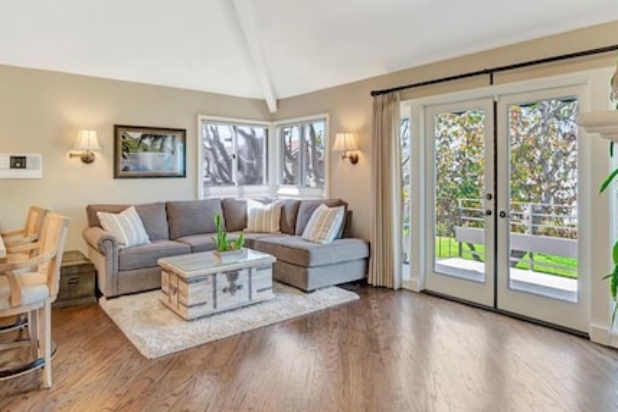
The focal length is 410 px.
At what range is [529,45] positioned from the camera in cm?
347

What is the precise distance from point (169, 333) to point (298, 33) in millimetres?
3292

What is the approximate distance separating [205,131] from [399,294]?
347 centimetres

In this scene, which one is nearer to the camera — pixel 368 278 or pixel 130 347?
pixel 130 347

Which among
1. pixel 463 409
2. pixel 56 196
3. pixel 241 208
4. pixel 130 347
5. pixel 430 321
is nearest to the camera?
pixel 463 409

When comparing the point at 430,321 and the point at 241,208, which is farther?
the point at 241,208

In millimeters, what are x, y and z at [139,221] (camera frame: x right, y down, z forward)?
(-1964, 161, 4691)

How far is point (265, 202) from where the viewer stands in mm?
6310

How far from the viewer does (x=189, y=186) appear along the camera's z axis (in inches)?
224

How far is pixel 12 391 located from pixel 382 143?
3.81 metres

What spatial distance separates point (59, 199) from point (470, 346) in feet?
14.8

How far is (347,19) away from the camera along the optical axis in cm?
394

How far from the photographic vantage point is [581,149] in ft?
10.6

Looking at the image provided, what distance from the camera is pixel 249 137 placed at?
20.6 ft

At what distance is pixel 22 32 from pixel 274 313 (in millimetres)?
3691

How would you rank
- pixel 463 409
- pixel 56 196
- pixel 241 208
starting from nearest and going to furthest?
pixel 463 409 < pixel 56 196 < pixel 241 208

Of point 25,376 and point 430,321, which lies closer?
point 25,376

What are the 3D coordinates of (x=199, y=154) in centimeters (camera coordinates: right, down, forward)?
(-155, -74, 570)

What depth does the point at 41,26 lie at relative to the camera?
386 cm

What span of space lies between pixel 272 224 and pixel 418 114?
2391 millimetres

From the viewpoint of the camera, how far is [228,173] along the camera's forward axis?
20.1ft

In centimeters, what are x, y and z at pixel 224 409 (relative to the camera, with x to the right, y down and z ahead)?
(-47, 111, 232)

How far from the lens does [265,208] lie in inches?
222
